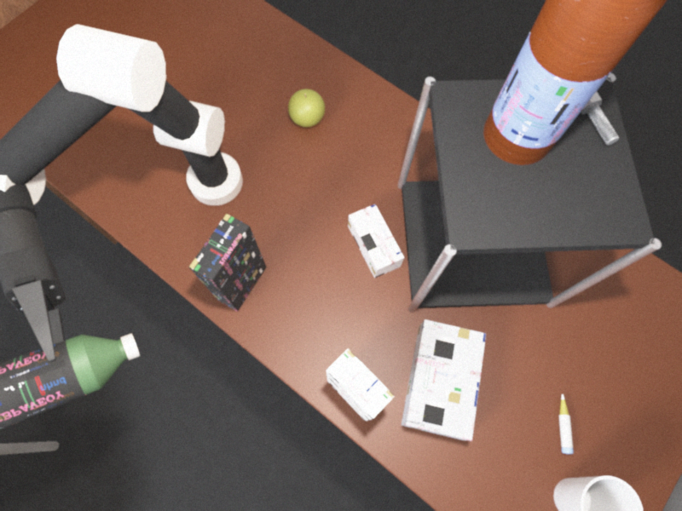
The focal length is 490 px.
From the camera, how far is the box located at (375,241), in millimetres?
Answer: 840 millimeters
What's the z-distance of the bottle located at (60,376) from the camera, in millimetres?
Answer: 547 millimeters
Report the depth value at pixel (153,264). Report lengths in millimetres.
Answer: 875 millimeters
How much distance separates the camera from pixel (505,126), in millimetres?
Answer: 567 millimeters
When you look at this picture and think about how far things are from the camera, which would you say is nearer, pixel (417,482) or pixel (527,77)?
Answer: Pixel (527,77)
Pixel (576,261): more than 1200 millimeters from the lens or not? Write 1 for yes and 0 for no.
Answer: 0
